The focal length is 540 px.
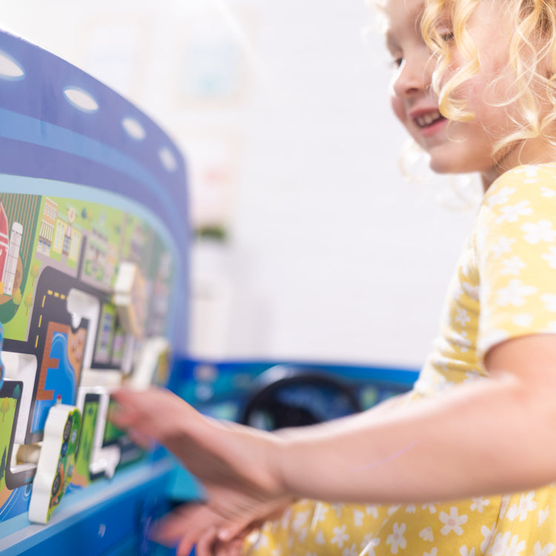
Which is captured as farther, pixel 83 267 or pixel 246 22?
pixel 246 22

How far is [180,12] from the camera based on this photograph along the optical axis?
1781mm

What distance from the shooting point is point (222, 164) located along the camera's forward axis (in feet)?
5.44

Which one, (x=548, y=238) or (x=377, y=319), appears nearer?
(x=548, y=238)

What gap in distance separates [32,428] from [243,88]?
4.82 feet

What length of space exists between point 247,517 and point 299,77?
1343 millimetres

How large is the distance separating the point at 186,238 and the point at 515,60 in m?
0.53

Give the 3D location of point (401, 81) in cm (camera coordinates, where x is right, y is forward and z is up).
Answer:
(11, 47, 17)

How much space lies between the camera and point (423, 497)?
24cm

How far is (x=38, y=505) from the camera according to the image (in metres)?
0.41

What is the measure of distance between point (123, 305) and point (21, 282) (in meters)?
0.16

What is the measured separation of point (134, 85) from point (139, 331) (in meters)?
1.42

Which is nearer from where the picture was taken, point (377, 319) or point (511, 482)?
point (511, 482)

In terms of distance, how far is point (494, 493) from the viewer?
24 centimetres

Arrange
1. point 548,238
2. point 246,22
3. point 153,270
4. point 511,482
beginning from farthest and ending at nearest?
point 246,22 → point 153,270 → point 548,238 → point 511,482

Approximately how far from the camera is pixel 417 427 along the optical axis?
0.81 ft

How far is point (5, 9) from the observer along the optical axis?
1.43ft

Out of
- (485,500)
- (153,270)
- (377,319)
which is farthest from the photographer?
(377,319)

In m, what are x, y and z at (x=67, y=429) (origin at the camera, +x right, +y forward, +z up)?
(-0.17, 0.43, -0.12)

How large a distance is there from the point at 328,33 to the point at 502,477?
60.5 inches

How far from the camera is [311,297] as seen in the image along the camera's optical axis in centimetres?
144

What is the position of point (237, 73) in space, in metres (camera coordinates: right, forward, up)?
(-0.13, 1.71, 0.65)

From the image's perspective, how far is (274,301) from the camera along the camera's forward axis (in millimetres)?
1465
